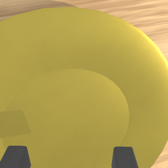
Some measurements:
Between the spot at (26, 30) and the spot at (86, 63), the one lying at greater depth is the spot at (86, 63).
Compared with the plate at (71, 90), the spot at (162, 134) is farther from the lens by 3.2 cm.
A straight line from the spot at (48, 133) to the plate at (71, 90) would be 5.0 cm long.
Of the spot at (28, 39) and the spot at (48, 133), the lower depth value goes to the spot at (28, 39).
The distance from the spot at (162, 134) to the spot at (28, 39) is 16.8 cm.
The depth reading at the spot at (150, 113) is 17.1 cm.
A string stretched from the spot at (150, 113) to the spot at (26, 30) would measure 14.4 cm.
